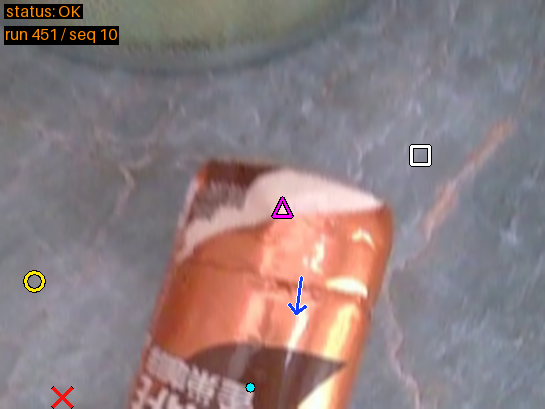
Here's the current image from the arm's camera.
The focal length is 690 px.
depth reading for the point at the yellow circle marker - 217 mm
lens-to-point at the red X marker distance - 209 mm
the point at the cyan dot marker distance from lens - 163 mm
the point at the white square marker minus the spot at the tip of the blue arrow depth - 76 mm
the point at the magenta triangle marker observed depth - 171 mm
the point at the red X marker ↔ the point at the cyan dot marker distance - 77 mm
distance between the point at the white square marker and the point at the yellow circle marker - 137 mm
